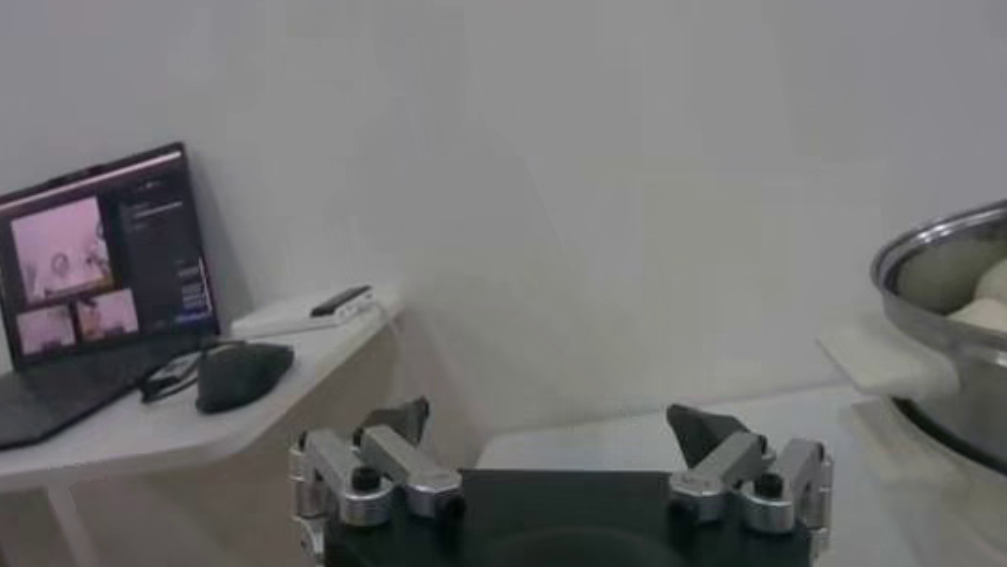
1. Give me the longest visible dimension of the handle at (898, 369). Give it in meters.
0.069 metres
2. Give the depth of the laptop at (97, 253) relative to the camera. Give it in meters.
0.805 metres
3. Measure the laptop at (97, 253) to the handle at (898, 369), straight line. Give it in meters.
0.910 metres
